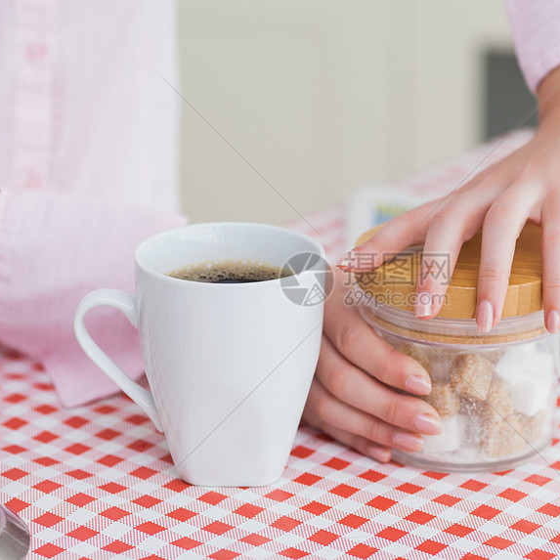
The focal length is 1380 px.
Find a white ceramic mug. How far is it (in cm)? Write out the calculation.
Pixel: (221, 348)
Opposite edges: (213, 225), (231, 485)
Size in the image = sqrt((231 - 213)^2 + (485 - 225)^2) = 261 px
Real size ≈ 10.6 cm
Depth = focal length * real size / size in the image = 1380 * 10.6 / 261 = 56.0 cm
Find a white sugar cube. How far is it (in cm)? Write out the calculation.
Pixel: (528, 378)
Opposite edges: (518, 347), (537, 412)
Size in the image = sqrt((537 - 518)^2 + (412 - 347)^2) = 68 px
Real size ≈ 2.9 cm
Depth = focal length * real size / size in the image = 1380 * 2.9 / 68 = 58.9 cm
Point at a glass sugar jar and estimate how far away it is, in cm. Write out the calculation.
Pixel: (471, 361)
Opposite edges: (420, 247), (516, 464)
Size in the image = sqrt((516 - 420)^2 + (464 - 247)^2) = 237 px
Real size ≈ 10.0 cm
Depth = focal length * real size / size in the image = 1380 * 10.0 / 237 = 58.2 cm
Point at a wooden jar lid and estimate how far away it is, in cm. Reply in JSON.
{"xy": [463, 278], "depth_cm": 58.0}
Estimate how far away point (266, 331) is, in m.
0.549
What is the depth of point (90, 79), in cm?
83.2
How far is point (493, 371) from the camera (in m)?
0.576
